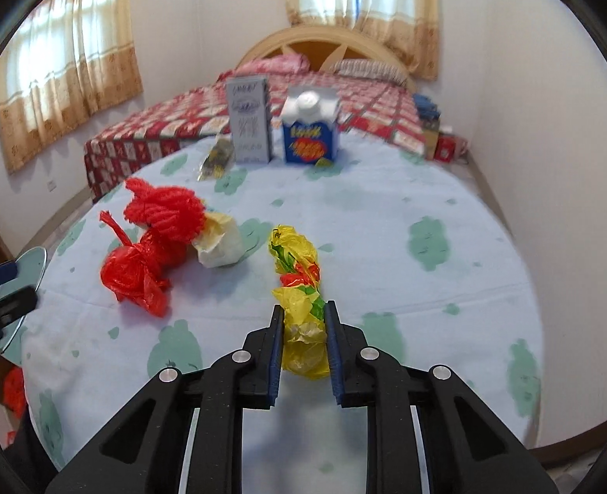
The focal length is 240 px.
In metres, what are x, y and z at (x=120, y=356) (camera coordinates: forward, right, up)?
(0.132, -0.143, -0.084)

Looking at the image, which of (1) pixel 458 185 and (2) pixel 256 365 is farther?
(1) pixel 458 185

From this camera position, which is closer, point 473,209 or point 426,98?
point 473,209

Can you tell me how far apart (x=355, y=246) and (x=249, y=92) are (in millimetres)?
242

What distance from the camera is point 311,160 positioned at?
32.5cm

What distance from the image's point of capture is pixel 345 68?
1.608 meters

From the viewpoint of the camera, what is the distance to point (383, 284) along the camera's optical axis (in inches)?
7.15

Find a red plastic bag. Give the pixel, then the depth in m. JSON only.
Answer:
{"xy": [136, 271], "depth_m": 0.146}

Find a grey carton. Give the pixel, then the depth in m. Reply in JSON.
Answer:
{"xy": [249, 119], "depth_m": 0.294}

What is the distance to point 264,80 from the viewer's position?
257mm

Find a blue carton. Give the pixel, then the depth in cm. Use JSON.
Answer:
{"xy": [310, 138], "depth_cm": 30.2}

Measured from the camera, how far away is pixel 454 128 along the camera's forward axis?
6.036 ft

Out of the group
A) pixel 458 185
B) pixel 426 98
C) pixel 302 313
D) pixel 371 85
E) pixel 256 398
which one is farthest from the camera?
pixel 426 98

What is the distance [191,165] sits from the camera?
0.334 metres

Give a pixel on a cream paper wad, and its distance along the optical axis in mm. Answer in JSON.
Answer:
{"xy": [223, 244], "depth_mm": 173}

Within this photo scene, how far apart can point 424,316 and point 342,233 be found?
10.7cm

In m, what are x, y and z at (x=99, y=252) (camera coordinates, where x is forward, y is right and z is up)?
(0.207, -0.240, -0.005)

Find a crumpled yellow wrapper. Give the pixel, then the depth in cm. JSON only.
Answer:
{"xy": [297, 260], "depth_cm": 15.4}

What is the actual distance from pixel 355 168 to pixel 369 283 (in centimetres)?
19.1

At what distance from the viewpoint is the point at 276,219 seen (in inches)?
9.51

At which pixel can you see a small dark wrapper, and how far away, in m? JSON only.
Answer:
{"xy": [216, 158], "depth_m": 0.331}

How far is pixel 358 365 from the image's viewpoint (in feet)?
0.234

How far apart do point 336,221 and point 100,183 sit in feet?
5.134
